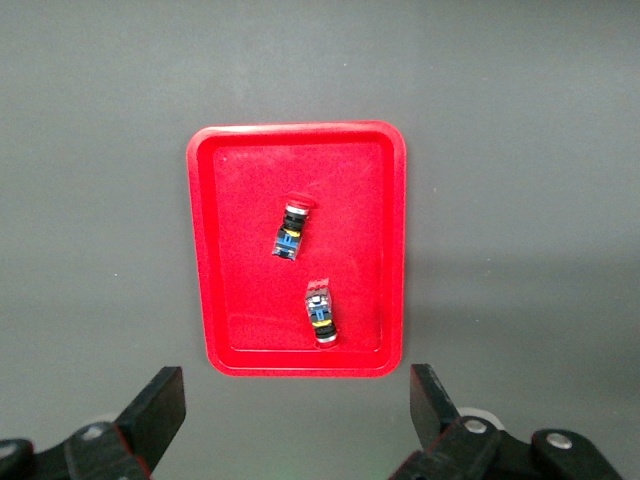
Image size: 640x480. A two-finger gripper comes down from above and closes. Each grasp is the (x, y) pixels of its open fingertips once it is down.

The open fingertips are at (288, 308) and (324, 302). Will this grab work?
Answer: No

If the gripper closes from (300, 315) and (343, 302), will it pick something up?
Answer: Yes

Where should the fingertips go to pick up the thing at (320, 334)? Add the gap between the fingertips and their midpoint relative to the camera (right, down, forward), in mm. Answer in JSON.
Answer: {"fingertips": [[304, 320], [341, 315]], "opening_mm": 51, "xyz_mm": [0, 101, 532]}

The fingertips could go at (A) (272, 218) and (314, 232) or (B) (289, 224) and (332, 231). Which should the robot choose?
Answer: A

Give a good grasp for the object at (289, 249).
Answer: [[274, 221], [311, 233]]

